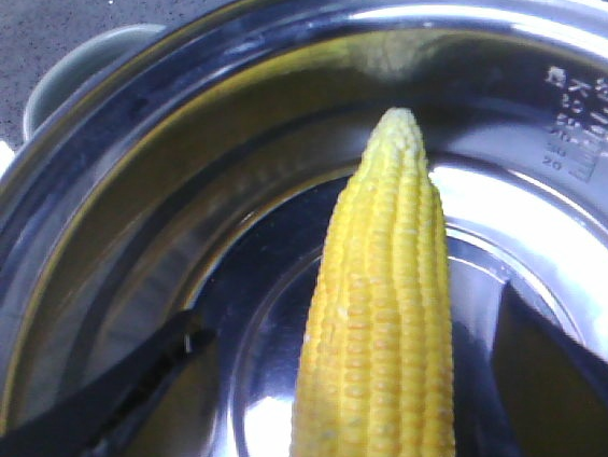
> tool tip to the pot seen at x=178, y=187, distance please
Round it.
11 centimeters.
